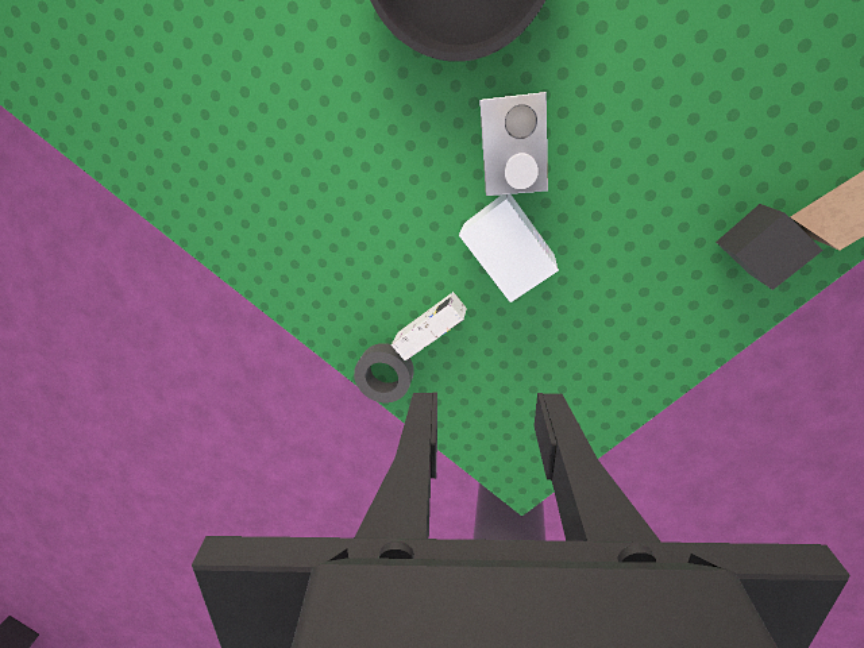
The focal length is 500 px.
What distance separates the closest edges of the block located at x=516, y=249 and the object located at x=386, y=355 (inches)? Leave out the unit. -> 4.7
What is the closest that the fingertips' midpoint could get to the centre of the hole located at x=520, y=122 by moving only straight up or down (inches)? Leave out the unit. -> 2.5
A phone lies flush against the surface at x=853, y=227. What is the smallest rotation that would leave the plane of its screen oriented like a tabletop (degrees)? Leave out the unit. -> 71
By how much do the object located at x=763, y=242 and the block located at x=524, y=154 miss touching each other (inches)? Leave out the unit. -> 5.6
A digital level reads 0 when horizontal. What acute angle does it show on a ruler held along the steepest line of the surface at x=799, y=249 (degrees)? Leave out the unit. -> 0
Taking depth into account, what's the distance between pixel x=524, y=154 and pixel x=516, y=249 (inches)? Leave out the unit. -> 2.8
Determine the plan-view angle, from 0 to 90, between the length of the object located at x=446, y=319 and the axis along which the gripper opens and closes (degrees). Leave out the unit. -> 39
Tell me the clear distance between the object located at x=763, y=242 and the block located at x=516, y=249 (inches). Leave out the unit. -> 4.9
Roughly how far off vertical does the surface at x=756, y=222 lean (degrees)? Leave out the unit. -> 0
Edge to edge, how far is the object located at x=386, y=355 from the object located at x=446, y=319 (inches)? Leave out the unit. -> 0.3
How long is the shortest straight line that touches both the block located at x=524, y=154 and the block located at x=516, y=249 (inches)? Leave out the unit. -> 0.2
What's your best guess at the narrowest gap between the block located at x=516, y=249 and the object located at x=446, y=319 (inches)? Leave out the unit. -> 1.8
